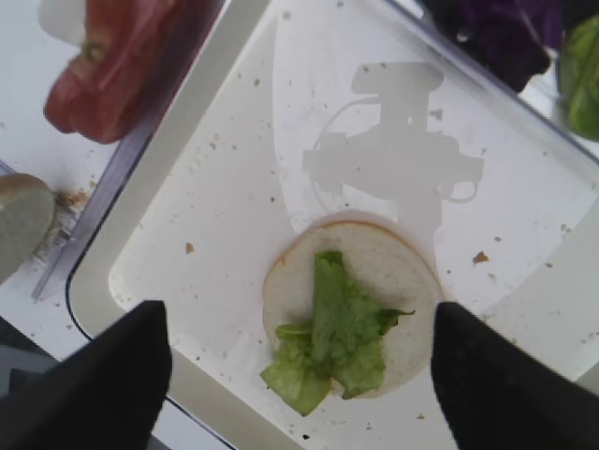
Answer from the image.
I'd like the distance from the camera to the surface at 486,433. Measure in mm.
About 90 mm
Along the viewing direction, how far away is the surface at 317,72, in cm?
About 22.1 cm
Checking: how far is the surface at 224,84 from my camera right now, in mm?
About 232 mm
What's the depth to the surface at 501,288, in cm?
About 23.1 cm
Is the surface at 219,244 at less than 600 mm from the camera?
Yep
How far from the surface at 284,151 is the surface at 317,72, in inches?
About 1.7 in
